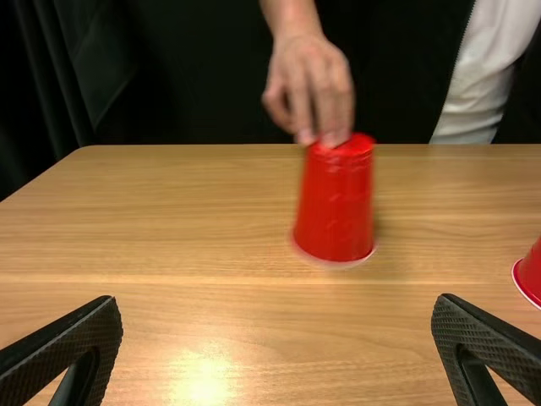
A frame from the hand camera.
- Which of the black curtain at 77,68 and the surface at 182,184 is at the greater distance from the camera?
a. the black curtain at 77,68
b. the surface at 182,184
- a.
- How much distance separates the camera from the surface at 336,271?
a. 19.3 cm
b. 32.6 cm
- b.
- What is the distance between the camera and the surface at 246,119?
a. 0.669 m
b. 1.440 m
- a.
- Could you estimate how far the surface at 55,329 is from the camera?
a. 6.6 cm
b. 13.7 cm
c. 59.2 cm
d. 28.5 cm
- a.
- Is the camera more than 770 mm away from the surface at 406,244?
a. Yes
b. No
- b.
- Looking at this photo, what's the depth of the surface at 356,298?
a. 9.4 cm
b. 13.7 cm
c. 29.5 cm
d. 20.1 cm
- c.
